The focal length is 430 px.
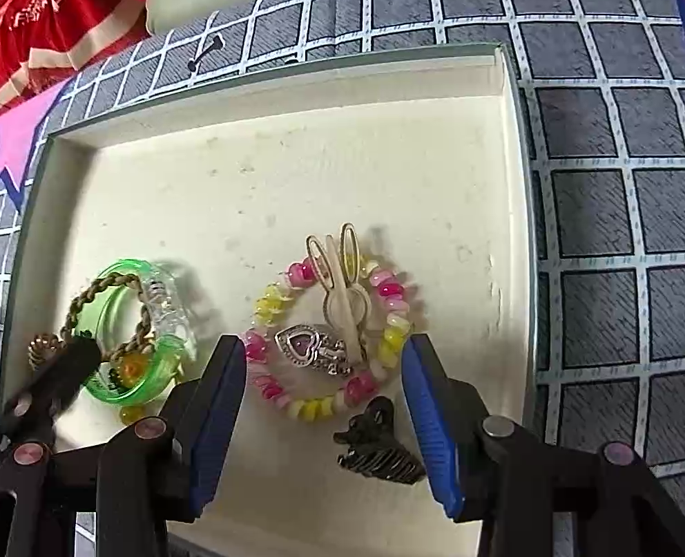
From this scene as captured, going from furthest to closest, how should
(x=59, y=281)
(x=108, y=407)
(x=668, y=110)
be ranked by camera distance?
(x=59, y=281)
(x=108, y=407)
(x=668, y=110)

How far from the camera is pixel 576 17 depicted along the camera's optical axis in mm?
161

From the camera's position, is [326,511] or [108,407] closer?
[326,511]

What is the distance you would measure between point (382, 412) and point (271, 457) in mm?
57

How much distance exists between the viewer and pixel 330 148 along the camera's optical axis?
0.188 meters

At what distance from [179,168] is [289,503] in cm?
17.9

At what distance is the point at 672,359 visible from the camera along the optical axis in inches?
5.01

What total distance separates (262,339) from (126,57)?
263 mm

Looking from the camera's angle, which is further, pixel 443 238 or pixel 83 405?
pixel 83 405

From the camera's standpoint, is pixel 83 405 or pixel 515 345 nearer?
pixel 515 345

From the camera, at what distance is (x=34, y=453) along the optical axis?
2.53 inches

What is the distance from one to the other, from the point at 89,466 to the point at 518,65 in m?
0.216

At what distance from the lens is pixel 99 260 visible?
226 millimetres

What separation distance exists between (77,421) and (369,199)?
21.2 centimetres

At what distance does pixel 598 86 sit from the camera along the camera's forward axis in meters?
0.154

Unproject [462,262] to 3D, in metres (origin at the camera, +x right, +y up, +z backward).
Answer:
(0.047, 0.006, -0.160)

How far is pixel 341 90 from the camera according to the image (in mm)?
178

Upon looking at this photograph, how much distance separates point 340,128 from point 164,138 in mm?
113

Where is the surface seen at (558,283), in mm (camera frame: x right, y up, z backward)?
(83, -3, -149)

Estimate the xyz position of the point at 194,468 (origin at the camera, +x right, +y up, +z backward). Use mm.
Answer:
(-27, -37, -72)

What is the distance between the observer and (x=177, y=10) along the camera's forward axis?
37.6 centimetres

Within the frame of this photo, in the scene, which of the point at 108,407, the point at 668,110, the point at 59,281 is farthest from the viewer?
the point at 59,281

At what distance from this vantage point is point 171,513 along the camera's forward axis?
6.5 centimetres
